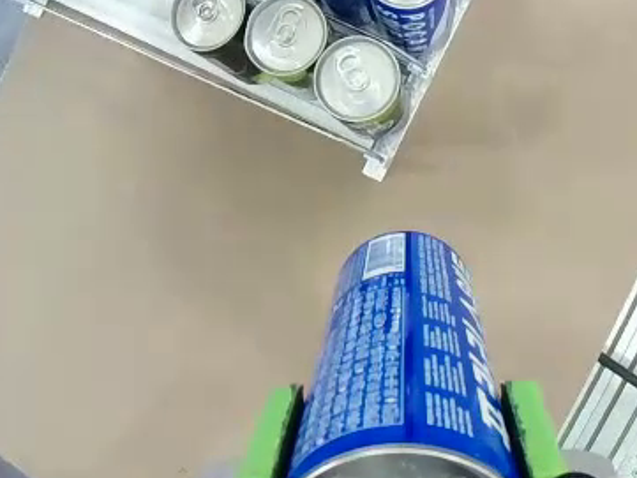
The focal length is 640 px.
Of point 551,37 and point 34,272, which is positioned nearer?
point 551,37

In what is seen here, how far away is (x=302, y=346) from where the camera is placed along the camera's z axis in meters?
0.515

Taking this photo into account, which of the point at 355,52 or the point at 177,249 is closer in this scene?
the point at 355,52

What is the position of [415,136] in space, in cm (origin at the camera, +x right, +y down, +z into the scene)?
(7.5, -8.0, 48.7)

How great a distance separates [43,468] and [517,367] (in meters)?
0.467

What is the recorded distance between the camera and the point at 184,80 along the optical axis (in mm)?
518

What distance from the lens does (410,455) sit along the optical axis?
10.5 cm

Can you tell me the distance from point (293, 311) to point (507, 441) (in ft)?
1.303

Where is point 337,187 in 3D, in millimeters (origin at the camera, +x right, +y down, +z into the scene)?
(15, -40, 501)

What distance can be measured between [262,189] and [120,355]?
198 millimetres

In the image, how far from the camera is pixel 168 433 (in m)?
0.544

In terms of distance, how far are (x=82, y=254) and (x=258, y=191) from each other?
177 mm

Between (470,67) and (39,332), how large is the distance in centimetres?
45.2

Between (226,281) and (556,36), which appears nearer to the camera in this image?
(556,36)

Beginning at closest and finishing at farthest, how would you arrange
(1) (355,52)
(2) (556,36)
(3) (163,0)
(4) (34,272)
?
(1) (355,52) < (2) (556,36) < (3) (163,0) < (4) (34,272)

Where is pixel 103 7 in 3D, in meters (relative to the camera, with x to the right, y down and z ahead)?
(-0.198, -0.203, 0.524)

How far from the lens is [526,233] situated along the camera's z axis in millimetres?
475

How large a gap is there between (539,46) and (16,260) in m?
0.502

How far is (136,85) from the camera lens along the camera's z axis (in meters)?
0.526

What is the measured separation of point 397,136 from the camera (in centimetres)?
48.1

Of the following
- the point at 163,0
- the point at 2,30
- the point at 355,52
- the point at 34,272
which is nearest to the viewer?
the point at 355,52

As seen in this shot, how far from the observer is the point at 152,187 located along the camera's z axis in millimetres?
530

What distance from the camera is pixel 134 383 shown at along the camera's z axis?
1.792 feet
